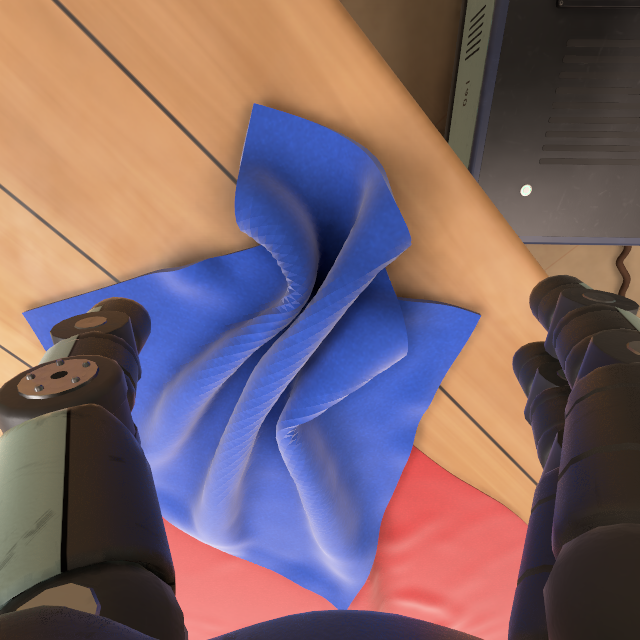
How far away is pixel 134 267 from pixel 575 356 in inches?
9.03

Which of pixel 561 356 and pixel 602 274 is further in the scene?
pixel 602 274

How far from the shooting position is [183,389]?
22.5 cm

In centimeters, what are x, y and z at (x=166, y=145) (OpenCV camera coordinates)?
(-8.5, -9.6, 19.5)

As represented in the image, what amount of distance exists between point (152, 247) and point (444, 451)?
0.836 feet

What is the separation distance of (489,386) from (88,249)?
281 millimetres

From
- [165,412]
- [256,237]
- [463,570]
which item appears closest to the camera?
[256,237]

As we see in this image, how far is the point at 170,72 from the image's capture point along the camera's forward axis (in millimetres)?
182

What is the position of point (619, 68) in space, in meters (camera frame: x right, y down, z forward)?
(0.499, -0.419, 0.589)

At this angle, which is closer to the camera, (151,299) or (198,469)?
(151,299)

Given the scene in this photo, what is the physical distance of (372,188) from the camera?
6.94 inches

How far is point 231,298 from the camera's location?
0.731 feet

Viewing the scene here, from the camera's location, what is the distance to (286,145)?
19.0cm

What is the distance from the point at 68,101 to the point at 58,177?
4.1 cm

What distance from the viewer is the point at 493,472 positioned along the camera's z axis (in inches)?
11.12

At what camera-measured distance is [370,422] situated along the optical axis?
0.259 metres

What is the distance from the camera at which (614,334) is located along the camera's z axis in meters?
0.089

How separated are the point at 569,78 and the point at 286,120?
2.207 feet

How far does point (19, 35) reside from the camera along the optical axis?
0.177 meters

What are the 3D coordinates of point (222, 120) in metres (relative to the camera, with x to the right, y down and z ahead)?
(-0.052, -0.107, 0.190)

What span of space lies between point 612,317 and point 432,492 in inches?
9.43

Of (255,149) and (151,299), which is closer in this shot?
(255,149)

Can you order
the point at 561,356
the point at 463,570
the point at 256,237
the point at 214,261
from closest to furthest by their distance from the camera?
the point at 561,356 → the point at 256,237 → the point at 214,261 → the point at 463,570
